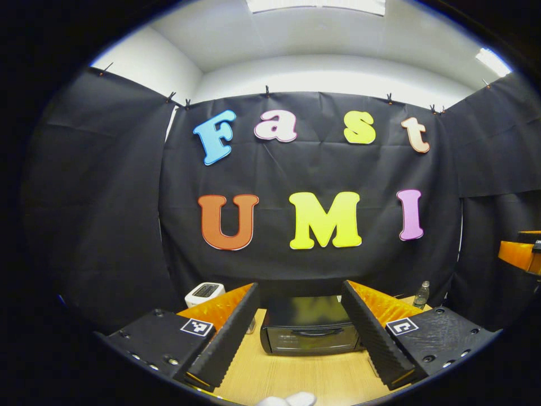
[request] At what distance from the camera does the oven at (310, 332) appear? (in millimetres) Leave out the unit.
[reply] 312
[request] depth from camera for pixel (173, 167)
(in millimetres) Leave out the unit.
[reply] 849
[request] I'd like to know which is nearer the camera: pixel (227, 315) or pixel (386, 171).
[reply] pixel (227, 315)
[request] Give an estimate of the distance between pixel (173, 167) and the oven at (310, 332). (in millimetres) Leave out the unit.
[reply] 985
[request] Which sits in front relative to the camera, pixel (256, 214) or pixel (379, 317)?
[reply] pixel (379, 317)
